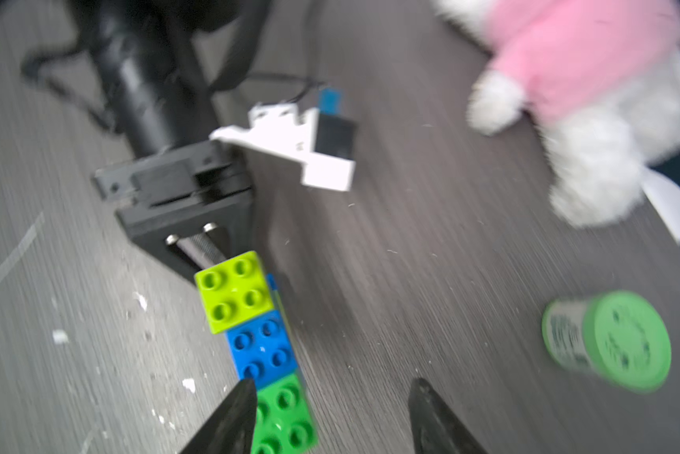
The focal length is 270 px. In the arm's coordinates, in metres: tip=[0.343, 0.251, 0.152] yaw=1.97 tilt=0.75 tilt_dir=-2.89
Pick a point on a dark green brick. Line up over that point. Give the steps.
Dark green brick: at (287, 414)
Where the gripper would land: (319, 348)
Gap right in the image ≈ -0.022 m
Gap up in the image ≈ -0.018 m
Image right, in the arm's axes = (cos(yaw), sin(yaw)) = (cos(1.97), sin(1.97)) = (-0.389, 0.921)
Image up, in the arm's axes = (-sin(yaw), cos(yaw)) = (-0.921, -0.389)
Move = gap right × image right + gap up × image up = -0.022 × (-0.389, 0.921) + (-0.018) × (-0.921, -0.389) = (0.025, -0.013) m
Target = tip + move = (0.343, 0.251) + (0.025, -0.013) = (0.368, 0.238) m
Length of the move = √(0.025² + (-0.013)²) = 0.028 m
Lined up already (within 0.02 m)? 0.028 ≥ 0.02, so no
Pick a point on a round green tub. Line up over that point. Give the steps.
Round green tub: at (615, 341)
Where the gripper would land: (319, 348)
Gap right in the image ≈ 0.228 m
Gap up in the image ≈ 0.010 m
Image right, in the arm's axes = (cos(yaw), sin(yaw)) = (cos(1.97), sin(1.97)) = (-0.389, 0.921)
Image up, in the arm's axes = (-sin(yaw), cos(yaw)) = (-0.921, -0.389)
Move = gap right × image right + gap up × image up = 0.228 × (-0.389, 0.921) + 0.010 × (-0.921, -0.389) = (-0.098, 0.206) m
Target = tip + move = (0.343, 0.251) + (-0.098, 0.206) = (0.245, 0.457) m
Length of the move = √((-0.098)² + 0.206²) = 0.228 m
Lined up already (within 0.02 m)? 0.228 ≥ 0.02, so no
